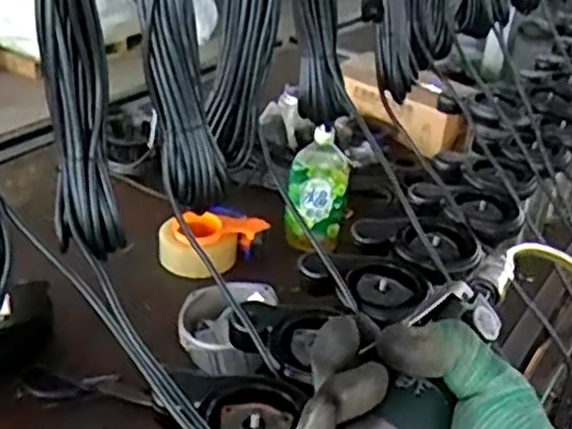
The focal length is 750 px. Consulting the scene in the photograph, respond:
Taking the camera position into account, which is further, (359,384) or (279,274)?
(279,274)

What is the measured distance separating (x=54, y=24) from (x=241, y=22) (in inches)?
9.36

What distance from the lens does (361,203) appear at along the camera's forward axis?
1323 mm

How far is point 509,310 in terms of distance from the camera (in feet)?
3.492

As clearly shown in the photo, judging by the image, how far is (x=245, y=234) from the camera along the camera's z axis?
3.831 feet

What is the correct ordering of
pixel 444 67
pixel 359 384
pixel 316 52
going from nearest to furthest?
1. pixel 359 384
2. pixel 316 52
3. pixel 444 67

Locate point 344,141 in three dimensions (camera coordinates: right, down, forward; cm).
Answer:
(11.1, -13.8, 142.6)

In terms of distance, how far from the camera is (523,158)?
3.785 feet

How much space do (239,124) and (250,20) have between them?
0.365 feet

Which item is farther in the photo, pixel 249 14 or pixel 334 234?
pixel 334 234

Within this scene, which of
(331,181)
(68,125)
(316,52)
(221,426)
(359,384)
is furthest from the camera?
(331,181)

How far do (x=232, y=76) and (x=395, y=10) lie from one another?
0.266m

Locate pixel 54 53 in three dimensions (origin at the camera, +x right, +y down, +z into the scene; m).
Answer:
(-0.180, -0.125, 0.594)

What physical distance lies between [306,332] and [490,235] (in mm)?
348

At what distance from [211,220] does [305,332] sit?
1.338 ft

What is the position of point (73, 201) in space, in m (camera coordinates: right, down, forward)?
(-0.176, -0.011, 0.633)

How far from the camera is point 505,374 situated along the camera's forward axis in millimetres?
325

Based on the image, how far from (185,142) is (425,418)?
0.458m

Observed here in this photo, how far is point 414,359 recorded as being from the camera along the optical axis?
0.325 metres

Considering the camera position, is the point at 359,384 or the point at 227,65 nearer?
the point at 359,384

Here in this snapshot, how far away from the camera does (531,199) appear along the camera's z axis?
3.740 feet

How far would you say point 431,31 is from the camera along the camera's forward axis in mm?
1034

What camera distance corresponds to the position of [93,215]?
63.8 centimetres
